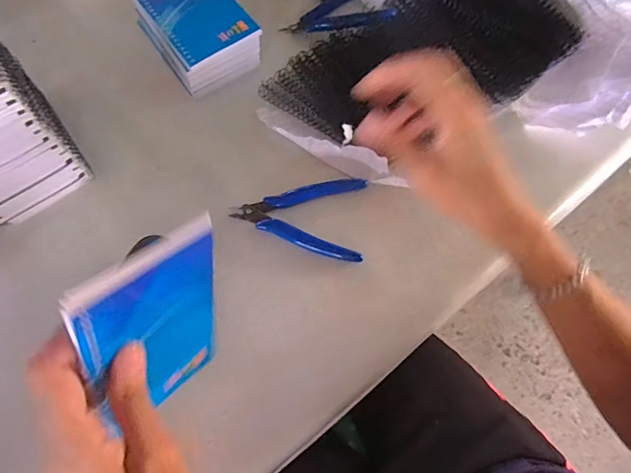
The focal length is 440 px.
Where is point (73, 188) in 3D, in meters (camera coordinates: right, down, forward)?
(-0.227, -0.045, 0.415)

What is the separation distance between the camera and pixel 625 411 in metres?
0.32

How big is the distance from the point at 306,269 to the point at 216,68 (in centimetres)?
21.6

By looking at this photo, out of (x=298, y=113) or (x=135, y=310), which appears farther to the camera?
(x=298, y=113)

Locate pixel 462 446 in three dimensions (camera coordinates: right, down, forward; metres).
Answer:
(0.153, 0.219, 0.460)

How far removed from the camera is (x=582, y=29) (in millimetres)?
427

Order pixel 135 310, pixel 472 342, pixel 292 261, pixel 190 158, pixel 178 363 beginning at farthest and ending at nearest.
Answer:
pixel 472 342 → pixel 190 158 → pixel 292 261 → pixel 178 363 → pixel 135 310

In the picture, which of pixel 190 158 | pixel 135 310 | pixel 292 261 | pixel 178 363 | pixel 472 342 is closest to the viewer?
pixel 135 310

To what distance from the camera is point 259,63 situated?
460 millimetres

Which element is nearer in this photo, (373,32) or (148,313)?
(148,313)

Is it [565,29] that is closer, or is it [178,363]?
[178,363]

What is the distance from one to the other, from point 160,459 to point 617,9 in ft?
1.62

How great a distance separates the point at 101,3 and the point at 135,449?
1.582ft

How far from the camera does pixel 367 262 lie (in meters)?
0.39

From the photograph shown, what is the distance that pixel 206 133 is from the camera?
442 millimetres

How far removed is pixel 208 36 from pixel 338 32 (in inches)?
5.18

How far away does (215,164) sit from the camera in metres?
0.43

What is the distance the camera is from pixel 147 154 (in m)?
0.43

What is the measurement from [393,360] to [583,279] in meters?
0.16

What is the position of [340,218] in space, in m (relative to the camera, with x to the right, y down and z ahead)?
(0.023, -0.017, 0.407)

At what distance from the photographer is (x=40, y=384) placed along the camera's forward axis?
0.625 feet

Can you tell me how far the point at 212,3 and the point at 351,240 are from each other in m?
0.28

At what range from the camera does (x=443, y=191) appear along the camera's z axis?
29.8 centimetres
